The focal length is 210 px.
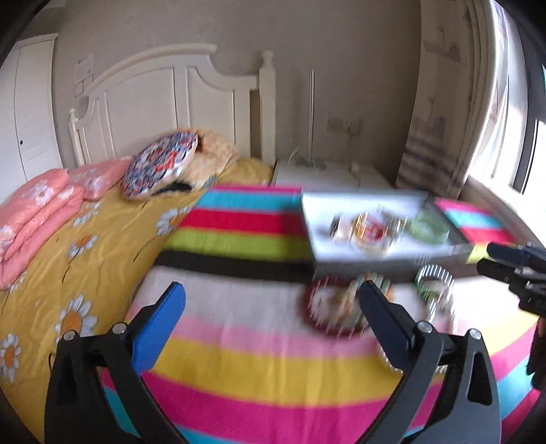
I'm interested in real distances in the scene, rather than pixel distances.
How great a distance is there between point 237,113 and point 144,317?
1.032m

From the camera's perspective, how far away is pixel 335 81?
2.679ft

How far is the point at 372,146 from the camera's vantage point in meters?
0.978

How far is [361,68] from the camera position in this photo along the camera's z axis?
0.752m

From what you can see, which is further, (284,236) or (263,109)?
(263,109)

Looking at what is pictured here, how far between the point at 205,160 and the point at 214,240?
2.042 ft

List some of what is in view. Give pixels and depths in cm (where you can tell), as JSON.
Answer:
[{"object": "white headboard", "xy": [170, 102], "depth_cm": 88.7}, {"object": "tray", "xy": [375, 269], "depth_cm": 23.7}, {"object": "red bead bracelet", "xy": [332, 307]}, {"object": "striped blanket", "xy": [259, 358], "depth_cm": 16.5}, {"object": "yellow sheet", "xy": [102, 239], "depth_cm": 53.6}]

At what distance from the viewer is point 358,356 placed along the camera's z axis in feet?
0.523

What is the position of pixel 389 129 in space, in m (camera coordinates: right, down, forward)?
(0.618, -0.500, 0.911)

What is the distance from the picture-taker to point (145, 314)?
76 millimetres

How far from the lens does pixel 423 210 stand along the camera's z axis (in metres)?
0.363

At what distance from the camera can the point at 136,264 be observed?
0.455 metres

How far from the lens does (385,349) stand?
7.1cm

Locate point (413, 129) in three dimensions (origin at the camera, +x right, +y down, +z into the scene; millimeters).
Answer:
(598, -402, 681)

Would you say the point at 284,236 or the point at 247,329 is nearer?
the point at 247,329

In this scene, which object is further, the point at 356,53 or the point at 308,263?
the point at 356,53

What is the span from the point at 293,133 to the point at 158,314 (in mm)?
1052

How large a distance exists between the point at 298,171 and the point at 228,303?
0.778m
